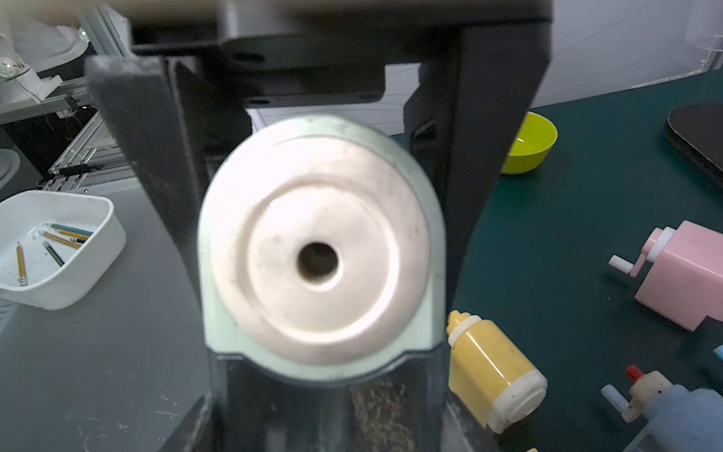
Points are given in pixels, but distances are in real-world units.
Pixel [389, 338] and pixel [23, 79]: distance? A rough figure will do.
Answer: 142 centimeters
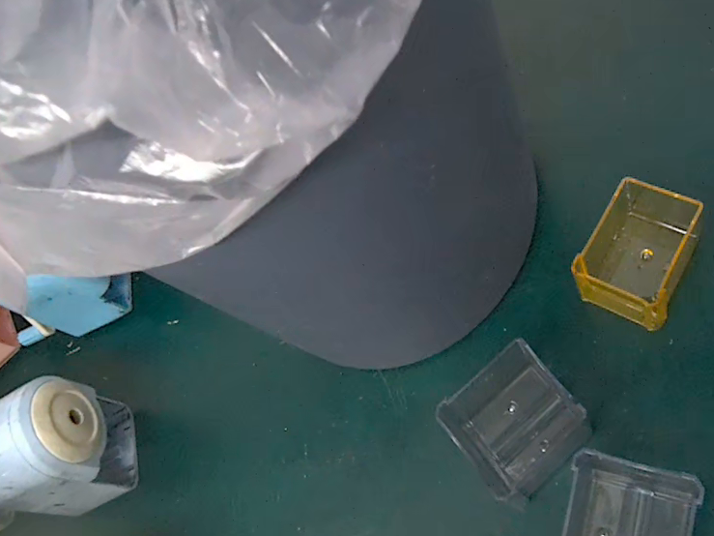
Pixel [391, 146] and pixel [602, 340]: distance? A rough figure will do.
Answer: 18 centimeters
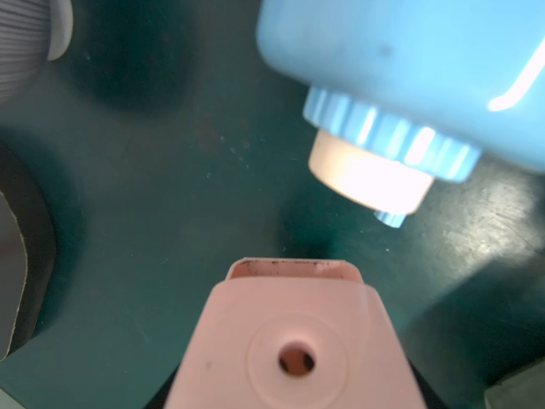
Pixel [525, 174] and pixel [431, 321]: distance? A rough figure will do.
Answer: 7 centimeters
